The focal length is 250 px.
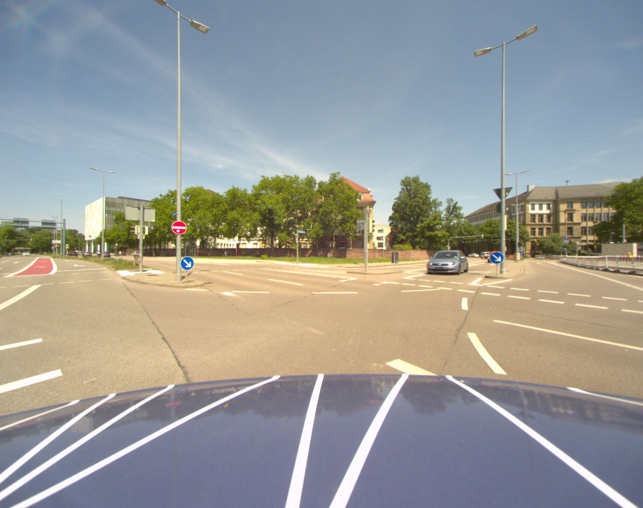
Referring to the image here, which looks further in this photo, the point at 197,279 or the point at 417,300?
the point at 197,279

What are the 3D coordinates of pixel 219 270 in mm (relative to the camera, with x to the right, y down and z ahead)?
(-7954, 1256, 19373)

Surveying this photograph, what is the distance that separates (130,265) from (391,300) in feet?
72.9

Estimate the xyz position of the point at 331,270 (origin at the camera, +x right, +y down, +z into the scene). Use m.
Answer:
(0.74, 1.26, 18.70)

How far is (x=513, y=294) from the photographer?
8.26 m

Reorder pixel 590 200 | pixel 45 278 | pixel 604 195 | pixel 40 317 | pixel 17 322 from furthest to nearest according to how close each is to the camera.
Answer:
pixel 590 200 > pixel 604 195 > pixel 45 278 > pixel 40 317 > pixel 17 322

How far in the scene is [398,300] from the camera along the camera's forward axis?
25.1 ft

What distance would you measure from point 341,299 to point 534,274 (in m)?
13.7

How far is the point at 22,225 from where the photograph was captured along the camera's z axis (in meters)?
44.4

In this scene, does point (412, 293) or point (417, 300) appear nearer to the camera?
point (417, 300)

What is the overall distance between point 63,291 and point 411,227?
6723 cm

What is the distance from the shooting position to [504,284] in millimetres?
10679

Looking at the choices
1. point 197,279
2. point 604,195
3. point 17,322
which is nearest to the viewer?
point 17,322

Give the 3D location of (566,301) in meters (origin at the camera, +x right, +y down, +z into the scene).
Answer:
(7.04, 1.36, 7.22)

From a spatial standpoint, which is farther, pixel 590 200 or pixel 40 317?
pixel 590 200

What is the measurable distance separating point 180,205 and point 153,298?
6914 centimetres

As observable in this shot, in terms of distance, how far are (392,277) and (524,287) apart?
17.9 ft

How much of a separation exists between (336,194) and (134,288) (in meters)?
44.9

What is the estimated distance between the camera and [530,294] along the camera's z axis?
8.41 m

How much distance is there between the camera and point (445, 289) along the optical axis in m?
9.52

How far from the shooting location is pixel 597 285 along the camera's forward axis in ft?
34.2

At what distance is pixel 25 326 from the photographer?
576 cm

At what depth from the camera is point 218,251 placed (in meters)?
63.0
